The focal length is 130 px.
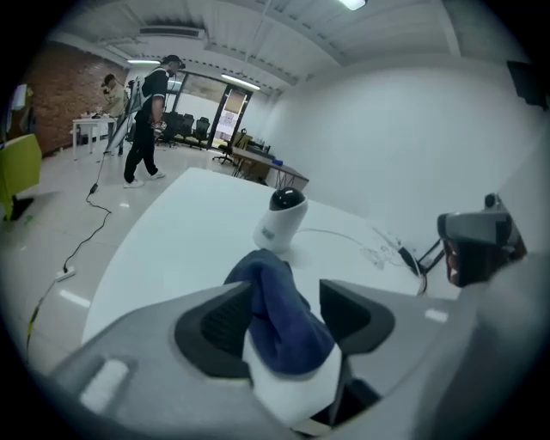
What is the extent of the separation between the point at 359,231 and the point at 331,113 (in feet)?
5.81

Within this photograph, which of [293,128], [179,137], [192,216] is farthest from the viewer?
[179,137]

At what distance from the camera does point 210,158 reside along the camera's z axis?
3.25m

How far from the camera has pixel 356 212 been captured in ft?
3.45

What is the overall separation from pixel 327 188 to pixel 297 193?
129.5 centimetres

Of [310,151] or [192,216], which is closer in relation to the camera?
[192,216]

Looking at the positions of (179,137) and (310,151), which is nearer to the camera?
(310,151)

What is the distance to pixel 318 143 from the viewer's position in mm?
1589

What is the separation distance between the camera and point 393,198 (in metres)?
0.80

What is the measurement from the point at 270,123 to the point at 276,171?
2162 millimetres

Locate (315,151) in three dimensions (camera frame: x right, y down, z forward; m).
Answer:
(0.461, -0.900, 1.610)

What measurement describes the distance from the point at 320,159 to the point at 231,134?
150.84 inches

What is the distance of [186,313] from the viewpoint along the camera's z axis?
45 millimetres

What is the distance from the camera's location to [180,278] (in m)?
0.12

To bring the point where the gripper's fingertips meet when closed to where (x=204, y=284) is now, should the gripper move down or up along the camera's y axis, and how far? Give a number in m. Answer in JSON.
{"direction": "down", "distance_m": 0.023}

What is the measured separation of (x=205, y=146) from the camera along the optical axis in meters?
3.77

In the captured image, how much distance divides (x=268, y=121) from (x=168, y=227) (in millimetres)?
4699

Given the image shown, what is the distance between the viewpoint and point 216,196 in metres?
0.31

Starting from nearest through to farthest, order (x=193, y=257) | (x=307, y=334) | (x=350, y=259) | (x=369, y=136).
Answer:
(x=307, y=334)
(x=193, y=257)
(x=350, y=259)
(x=369, y=136)

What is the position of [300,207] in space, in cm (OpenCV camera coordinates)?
(2.9, -1.6, 19.6)

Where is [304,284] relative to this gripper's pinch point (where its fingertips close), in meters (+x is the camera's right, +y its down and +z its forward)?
(0.028, 0.049, 0.078)

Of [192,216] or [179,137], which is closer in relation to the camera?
[192,216]

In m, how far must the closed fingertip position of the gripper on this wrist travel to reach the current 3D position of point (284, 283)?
0.01

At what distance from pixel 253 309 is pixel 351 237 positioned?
46.2cm

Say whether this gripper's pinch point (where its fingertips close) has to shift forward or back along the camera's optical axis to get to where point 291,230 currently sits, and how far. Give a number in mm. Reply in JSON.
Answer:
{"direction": "forward", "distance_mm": 103}

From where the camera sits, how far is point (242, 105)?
337.7cm

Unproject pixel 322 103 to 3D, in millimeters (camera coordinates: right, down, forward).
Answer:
(643, -1802, 1590)
